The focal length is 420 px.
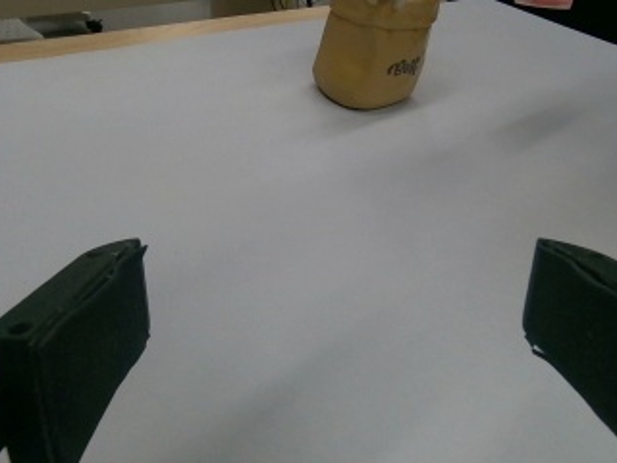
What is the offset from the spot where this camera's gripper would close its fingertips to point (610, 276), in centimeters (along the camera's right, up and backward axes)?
(4.9, -0.1, 3.7)

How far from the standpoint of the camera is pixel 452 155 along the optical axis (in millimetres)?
290

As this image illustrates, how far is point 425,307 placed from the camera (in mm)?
191

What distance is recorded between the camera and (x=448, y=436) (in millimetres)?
150

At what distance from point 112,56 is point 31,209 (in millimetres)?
191

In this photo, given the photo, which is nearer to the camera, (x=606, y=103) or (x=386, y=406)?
(x=386, y=406)

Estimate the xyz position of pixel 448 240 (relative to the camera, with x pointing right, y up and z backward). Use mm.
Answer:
(74, -5, -226)

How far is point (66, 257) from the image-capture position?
0.185 metres

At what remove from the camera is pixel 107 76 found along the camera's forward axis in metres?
0.313

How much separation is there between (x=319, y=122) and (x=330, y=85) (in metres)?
0.035

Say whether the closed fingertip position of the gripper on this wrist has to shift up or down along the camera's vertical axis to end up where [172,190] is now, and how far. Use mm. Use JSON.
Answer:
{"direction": "up", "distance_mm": 30}

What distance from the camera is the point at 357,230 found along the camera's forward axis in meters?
0.222

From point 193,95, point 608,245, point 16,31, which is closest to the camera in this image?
point 608,245

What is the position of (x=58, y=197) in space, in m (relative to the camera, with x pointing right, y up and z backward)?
(-0.130, 0.018, -0.212)

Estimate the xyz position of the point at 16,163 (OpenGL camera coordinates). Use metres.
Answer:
(-0.165, 0.039, -0.227)

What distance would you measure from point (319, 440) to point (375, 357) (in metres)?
0.041

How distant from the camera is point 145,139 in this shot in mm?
258

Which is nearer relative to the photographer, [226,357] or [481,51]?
[226,357]

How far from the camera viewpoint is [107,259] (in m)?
0.076

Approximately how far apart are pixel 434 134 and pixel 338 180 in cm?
10.0

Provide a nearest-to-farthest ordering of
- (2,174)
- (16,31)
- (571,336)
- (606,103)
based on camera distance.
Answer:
(571,336), (2,174), (606,103), (16,31)

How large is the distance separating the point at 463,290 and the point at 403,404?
0.069 meters

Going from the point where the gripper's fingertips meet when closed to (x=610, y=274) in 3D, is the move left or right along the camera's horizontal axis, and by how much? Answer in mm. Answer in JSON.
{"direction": "right", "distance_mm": 50}

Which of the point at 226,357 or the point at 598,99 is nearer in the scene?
the point at 226,357

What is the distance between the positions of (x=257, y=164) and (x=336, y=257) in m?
0.084

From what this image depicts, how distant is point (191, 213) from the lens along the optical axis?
0.216 metres

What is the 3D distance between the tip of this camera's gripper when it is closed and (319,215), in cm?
11.5
